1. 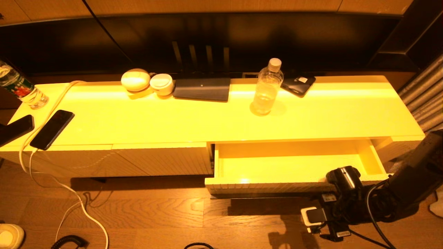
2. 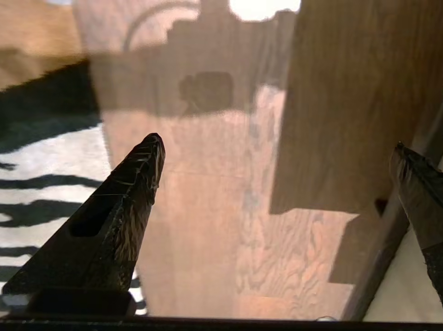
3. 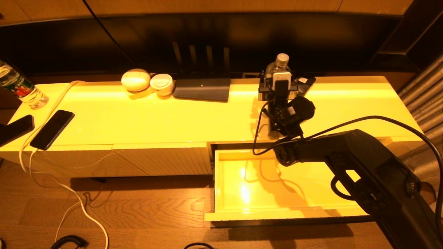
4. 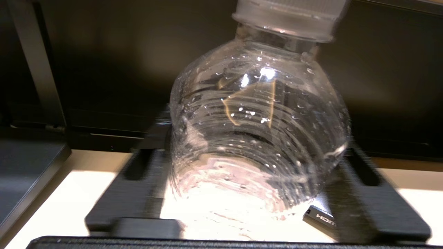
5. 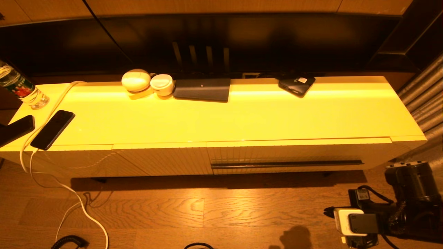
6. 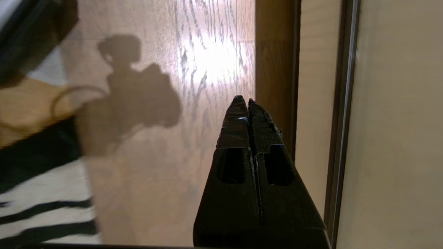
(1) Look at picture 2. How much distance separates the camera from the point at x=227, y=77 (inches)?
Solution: 16.0 in
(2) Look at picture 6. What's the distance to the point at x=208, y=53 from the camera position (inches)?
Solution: 21.1 in
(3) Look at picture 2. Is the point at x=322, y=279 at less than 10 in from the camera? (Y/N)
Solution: N
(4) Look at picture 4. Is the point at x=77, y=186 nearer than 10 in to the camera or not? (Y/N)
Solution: Y
